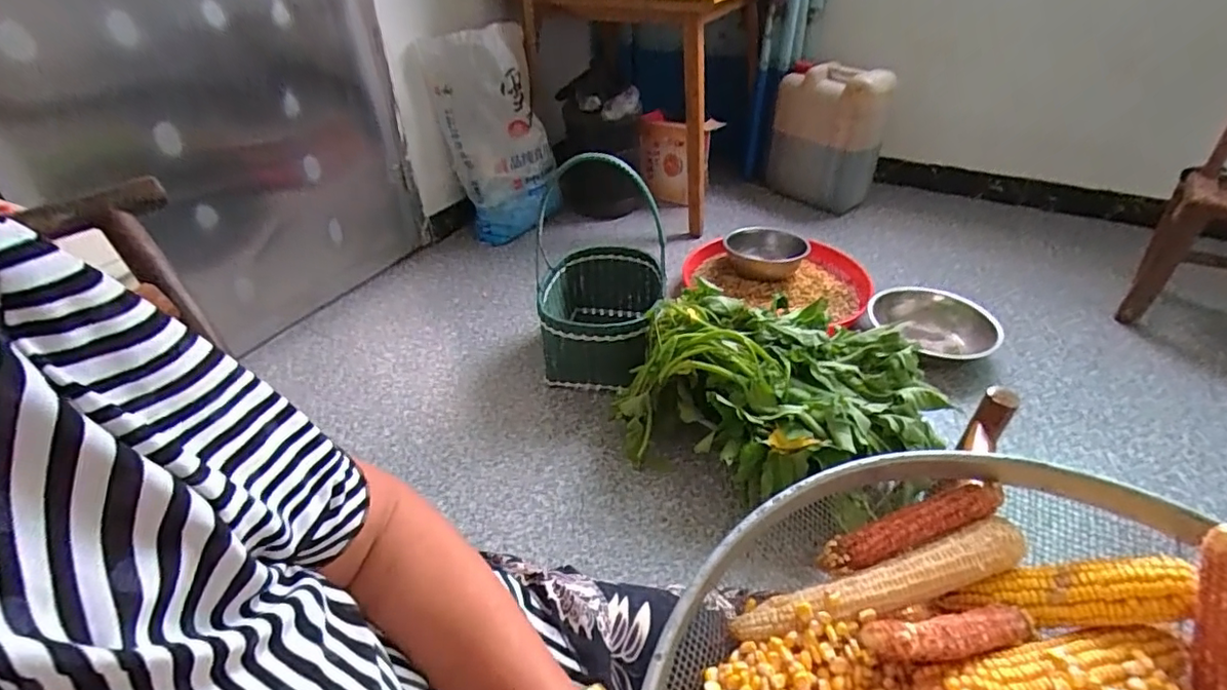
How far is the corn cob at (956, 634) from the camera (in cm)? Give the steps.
Endpoints: (863, 646), (1031, 624)
Real size ≈ 11.8 cm
Apparent size = sqrt((1031 - 863)^2 + (646 - 624)^2) = 169 px
Focal length ≈ 570 px
Depth = focal length * real size / apparent size = 570 * 11.8 / 169 = 39.8 cm
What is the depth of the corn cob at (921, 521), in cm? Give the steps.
Endpoints: (821, 567), (1000, 487)
Real size ≈ 15.4 cm
Apparent size = sqrt((1000 - 821)^2 + (567 - 487)^2) = 196 px
Depth = focal length * real size / apparent size = 570 * 15.4 / 196 = 44.8 cm
